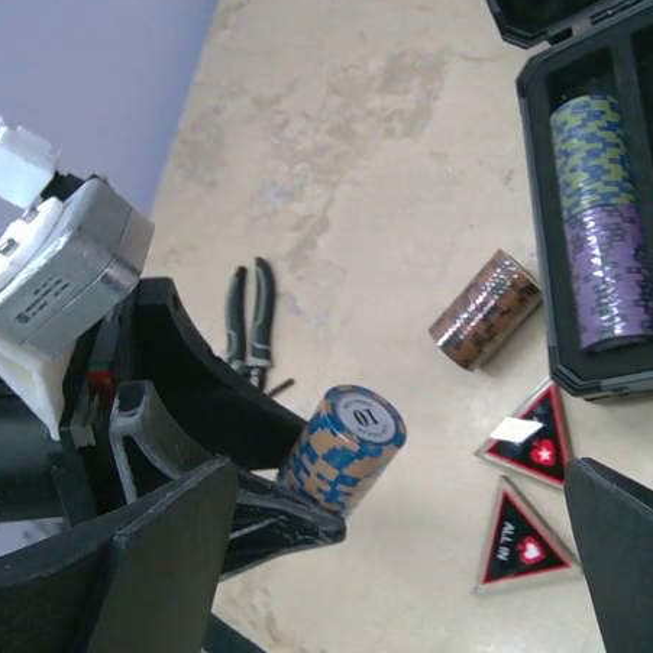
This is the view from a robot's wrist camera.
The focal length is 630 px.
Where is the triangular marker at (527, 558) left-right relative to the gripper fingers, and how far, in inches?
It comes to 2.8 inches to the right.

How far forward is the triangular marker at (527, 558), measured from the fingertips along where the gripper points, in inches?
Roughly 3.3 inches ahead of the tips.

